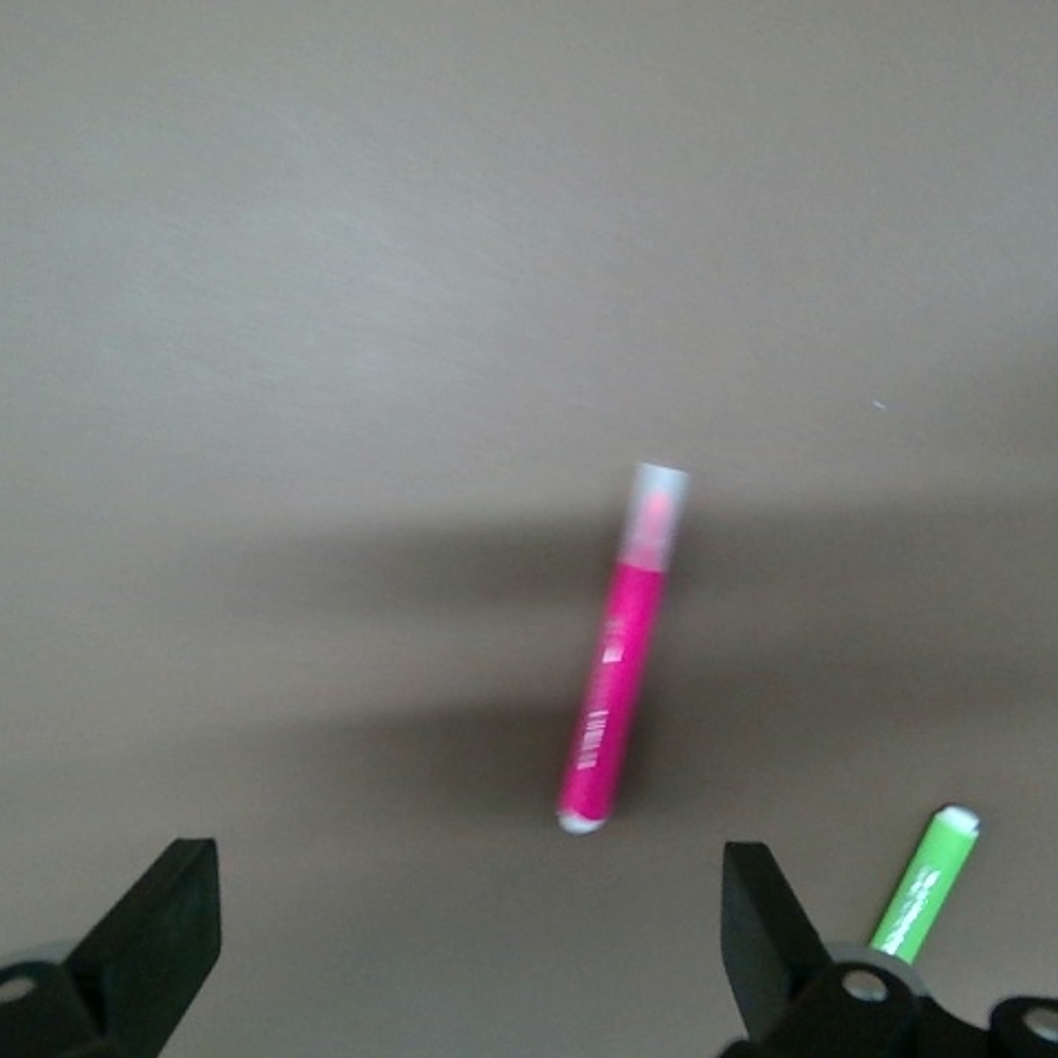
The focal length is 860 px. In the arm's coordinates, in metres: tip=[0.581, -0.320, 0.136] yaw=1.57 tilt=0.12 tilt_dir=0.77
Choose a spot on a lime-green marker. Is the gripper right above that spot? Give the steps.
Lime-green marker: at (922, 880)
Spot straight below the gripper: (464, 645)
Offset right in the picture: about 0.170 m
Offset up in the picture: about -0.096 m
Picture right, in the arm's axes = (cos(yaw), sin(yaw)) = (cos(1.57), sin(1.57)) = (0.001, 1.000)
Picture up, in the arm's axes = (-sin(yaw), cos(yaw)) = (-1.000, 0.001)
Move = offset right * picture right + offset up * picture up = 0.170 * (0.001, 1.000) + (-0.096) * (-1.000, 0.001) = (0.096, 0.170) m
Target = tip + move = (0.581, -0.320) + (0.096, 0.170) = (0.677, -0.150) m
Distance to move = sqrt(0.096^2 + 0.170^2) = 0.195 m
Lined up (within 0.02 m)? 0.195 >= 0.02, so no
